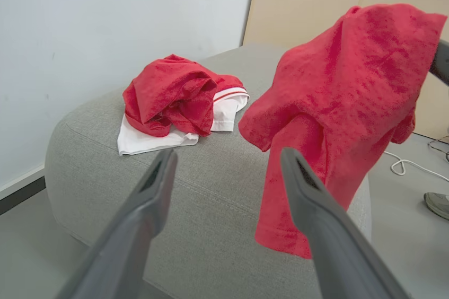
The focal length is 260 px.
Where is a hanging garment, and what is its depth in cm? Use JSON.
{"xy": [349, 81], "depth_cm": 19.0}
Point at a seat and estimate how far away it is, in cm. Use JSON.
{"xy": [201, 208], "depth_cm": 35.2}
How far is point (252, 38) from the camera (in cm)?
155.0
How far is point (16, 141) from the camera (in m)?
0.598
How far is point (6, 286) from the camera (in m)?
0.487
